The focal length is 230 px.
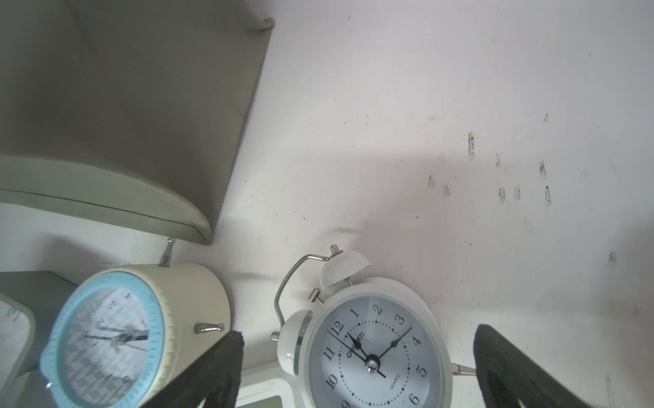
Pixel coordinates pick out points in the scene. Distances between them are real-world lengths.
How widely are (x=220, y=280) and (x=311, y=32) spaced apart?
24.3 cm

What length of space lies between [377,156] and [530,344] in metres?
0.161

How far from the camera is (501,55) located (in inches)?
8.27

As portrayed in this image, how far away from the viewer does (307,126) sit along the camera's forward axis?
0.695 feet

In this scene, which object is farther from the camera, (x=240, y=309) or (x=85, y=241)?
(x=85, y=241)

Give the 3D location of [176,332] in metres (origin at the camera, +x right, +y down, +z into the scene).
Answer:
(-0.092, 0.069, 0.135)

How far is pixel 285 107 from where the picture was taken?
8.61 inches

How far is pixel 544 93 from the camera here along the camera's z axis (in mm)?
196

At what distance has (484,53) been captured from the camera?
0.698 feet

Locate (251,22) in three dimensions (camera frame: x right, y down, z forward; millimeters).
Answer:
(-80, -173, 228)

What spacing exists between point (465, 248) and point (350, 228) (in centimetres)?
8.6

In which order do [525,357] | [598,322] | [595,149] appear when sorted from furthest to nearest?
[595,149] → [598,322] → [525,357]

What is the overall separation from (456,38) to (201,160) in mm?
259

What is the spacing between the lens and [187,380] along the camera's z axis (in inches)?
2.78

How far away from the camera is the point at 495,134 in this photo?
192 mm

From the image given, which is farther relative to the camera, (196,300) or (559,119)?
(559,119)

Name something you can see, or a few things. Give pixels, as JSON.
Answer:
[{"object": "white bell clock", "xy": [368, 353]}]

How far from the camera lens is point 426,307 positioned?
16.1 cm
